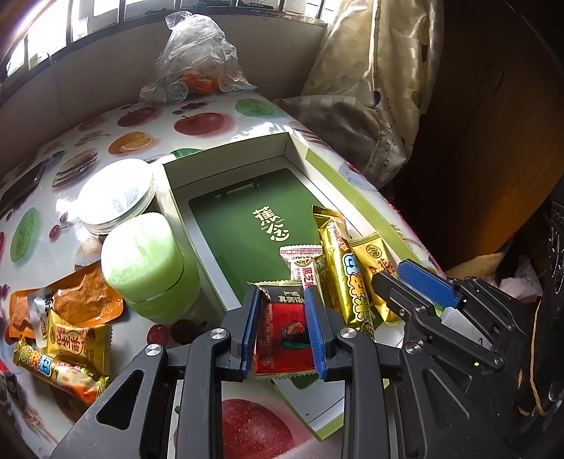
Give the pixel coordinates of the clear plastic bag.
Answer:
[197, 59]

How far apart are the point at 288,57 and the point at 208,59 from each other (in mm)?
327

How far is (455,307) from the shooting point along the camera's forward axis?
0.358 ft

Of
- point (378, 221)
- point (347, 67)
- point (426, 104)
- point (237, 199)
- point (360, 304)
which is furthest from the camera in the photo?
point (347, 67)

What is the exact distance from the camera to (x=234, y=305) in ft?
0.487

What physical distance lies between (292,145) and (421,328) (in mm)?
220

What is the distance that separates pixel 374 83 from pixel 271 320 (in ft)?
1.855

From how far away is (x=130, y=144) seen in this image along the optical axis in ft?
0.802

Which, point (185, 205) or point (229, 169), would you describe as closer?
point (185, 205)

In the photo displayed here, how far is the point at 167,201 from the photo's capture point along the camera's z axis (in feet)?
0.506

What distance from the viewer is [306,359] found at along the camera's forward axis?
0.101 meters

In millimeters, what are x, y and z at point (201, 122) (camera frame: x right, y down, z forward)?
(-125, -181, 293)

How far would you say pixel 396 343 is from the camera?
145mm

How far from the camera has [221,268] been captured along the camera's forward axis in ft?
0.535

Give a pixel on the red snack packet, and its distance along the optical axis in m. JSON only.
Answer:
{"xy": [282, 339], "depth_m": 0.106}

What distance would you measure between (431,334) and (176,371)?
115 mm

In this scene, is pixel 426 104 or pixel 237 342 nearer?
pixel 237 342

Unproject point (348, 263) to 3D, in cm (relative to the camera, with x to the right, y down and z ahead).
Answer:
(5.0, 1.9, 15.6)

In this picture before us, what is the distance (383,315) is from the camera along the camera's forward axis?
5.81 inches
